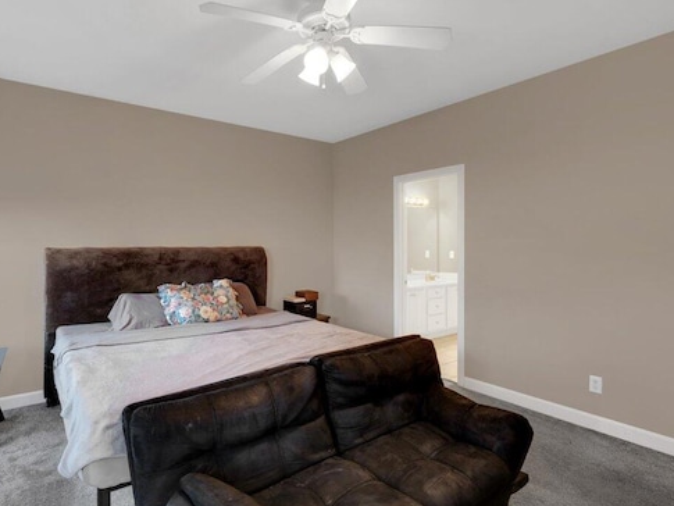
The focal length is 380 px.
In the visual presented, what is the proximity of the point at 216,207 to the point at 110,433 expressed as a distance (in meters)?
2.88

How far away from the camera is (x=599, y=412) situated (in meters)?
3.02

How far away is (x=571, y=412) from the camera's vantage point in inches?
124

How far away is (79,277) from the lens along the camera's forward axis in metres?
3.13

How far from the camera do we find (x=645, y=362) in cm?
283

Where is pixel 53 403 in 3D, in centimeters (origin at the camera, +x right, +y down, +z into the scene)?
(-240, 127, 303)

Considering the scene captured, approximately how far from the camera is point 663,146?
2738mm

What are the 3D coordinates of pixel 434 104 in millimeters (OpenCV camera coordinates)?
(932, -1453, 3842)

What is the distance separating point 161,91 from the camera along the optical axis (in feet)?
10.6

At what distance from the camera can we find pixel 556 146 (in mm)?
3210

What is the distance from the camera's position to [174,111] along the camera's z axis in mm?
3767

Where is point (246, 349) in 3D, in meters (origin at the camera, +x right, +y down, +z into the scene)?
(-0.59, 0.62, 2.44)

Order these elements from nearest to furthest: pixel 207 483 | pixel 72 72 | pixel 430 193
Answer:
pixel 207 483, pixel 72 72, pixel 430 193

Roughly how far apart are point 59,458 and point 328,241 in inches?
143

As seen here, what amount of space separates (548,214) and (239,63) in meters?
2.71

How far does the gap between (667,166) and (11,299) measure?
16.2 feet

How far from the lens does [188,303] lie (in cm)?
319

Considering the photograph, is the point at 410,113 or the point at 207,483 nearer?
the point at 207,483

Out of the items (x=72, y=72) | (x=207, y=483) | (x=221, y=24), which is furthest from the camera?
(x=72, y=72)

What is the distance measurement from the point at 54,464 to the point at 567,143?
13.9ft

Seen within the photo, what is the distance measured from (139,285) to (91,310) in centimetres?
45

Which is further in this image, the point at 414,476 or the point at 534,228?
the point at 534,228

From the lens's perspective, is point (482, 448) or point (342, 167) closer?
point (482, 448)
